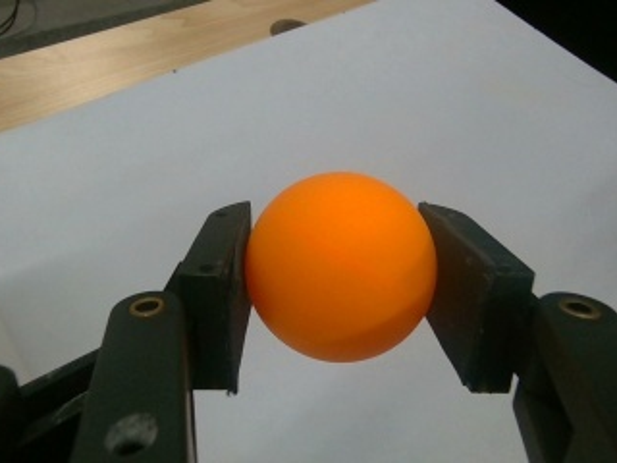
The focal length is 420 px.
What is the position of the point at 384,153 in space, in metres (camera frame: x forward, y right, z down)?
(0.340, 0.061, -0.063)

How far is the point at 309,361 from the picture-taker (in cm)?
24.1

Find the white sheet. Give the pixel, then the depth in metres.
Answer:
(508, 116), 0.395 metres

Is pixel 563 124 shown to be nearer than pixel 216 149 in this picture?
No

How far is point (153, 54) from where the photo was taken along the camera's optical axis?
38.2 cm

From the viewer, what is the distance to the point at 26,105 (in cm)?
32.3

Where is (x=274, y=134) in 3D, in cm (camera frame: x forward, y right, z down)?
(32.8, -2.7, -7.6)

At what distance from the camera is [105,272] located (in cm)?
24.4

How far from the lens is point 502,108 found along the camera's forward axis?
0.400 meters

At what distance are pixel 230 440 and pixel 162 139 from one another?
0.684ft

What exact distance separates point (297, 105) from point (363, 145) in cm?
6.5

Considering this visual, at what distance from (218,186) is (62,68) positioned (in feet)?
0.640

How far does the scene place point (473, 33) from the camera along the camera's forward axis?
459mm

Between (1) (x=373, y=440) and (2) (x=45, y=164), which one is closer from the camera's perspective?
(1) (x=373, y=440)

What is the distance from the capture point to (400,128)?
14.13 inches

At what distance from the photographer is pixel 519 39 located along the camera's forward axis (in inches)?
18.54

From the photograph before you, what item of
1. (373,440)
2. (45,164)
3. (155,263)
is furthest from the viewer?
(45,164)

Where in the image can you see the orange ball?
(342, 265)
